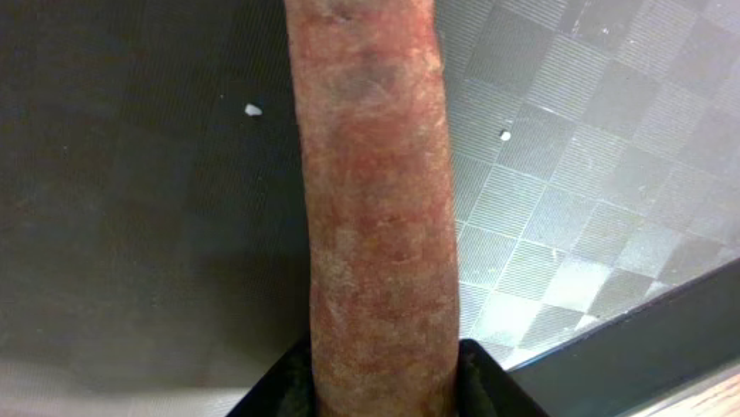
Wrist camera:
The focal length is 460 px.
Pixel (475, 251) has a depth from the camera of 9 centimetres.
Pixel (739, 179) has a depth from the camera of 10 centimetres.
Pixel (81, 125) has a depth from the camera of 7 centimetres.
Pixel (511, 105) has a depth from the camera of 8 centimetres.
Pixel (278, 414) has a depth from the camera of 7 centimetres.
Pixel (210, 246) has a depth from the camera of 8 centimetres.
